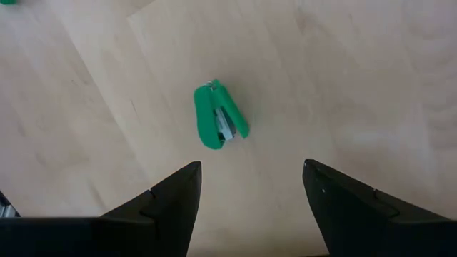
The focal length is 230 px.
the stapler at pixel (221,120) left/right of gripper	Left
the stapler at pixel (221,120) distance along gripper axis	3 cm
